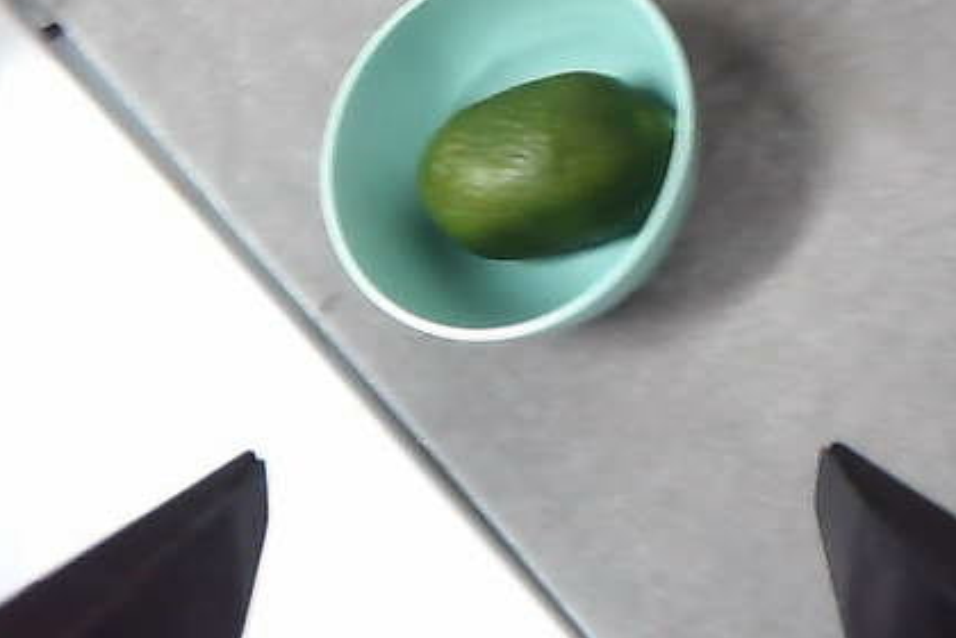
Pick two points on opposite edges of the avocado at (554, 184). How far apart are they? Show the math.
True size ≈ 5.4 cm
Edge pixels: (529, 83), (571, 251)
Size in the image = √((571 - 529)² + (251 - 83)²) = 173 px
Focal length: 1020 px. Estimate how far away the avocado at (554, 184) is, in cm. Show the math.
Distance from the camera = focal length × true size / size in the image = 1020 × 5.4 / 173 = 31.8 cm
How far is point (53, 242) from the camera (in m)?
0.441
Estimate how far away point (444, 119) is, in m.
0.355
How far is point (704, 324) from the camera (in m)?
0.321
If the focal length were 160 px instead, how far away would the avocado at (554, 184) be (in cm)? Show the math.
Distance from the camera = focal length × true size / size in the image = 160 × 5.4 / 173 = 5.0 cm
